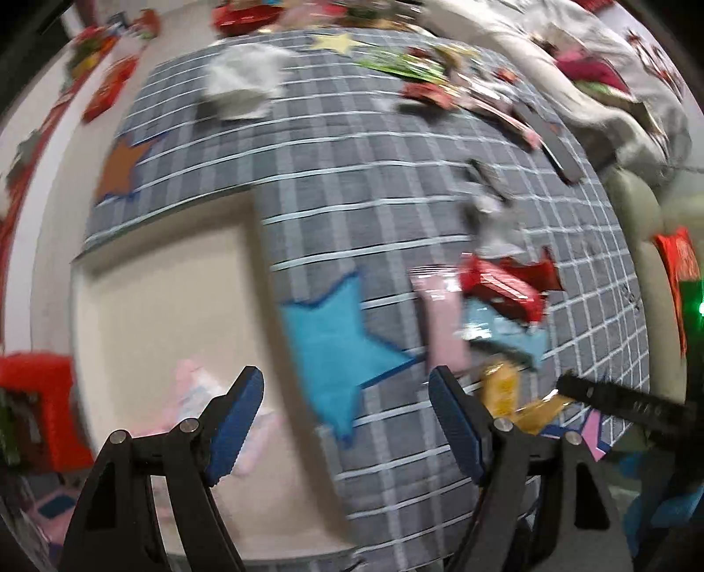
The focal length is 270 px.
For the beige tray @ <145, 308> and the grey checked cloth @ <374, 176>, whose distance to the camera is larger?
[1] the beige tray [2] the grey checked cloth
2
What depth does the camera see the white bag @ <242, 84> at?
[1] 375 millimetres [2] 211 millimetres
2
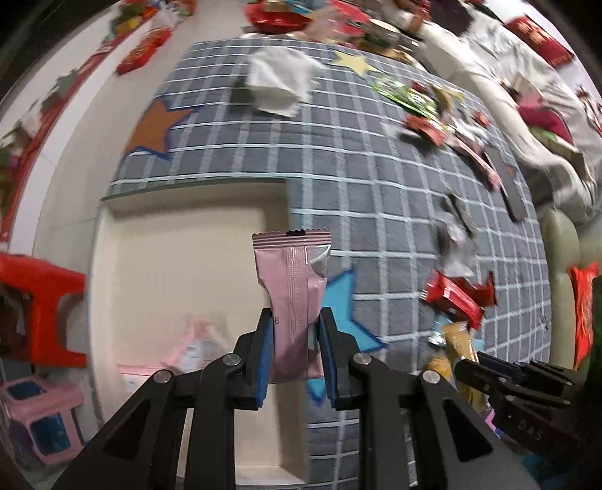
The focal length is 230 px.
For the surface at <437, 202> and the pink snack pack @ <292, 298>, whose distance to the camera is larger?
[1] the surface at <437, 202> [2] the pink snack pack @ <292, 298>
1
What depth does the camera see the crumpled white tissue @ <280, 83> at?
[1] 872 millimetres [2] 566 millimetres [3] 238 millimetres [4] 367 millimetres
3
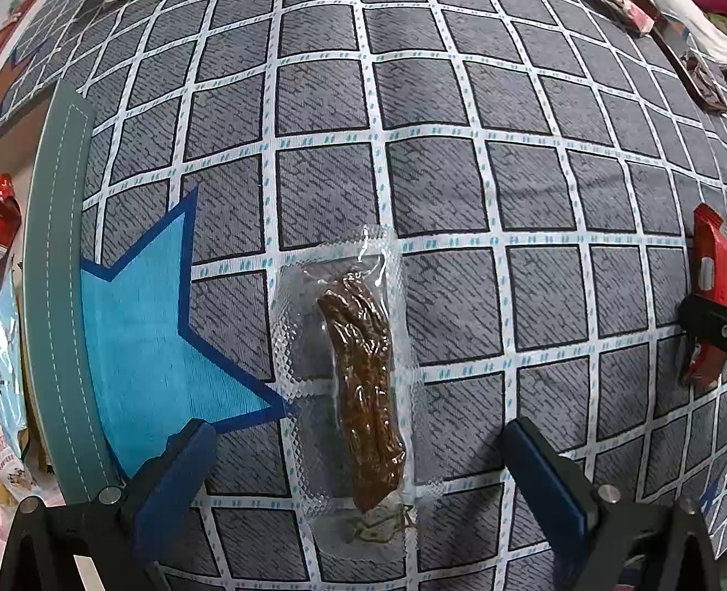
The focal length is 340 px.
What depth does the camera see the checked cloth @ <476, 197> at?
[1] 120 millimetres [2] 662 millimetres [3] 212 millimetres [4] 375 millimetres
3
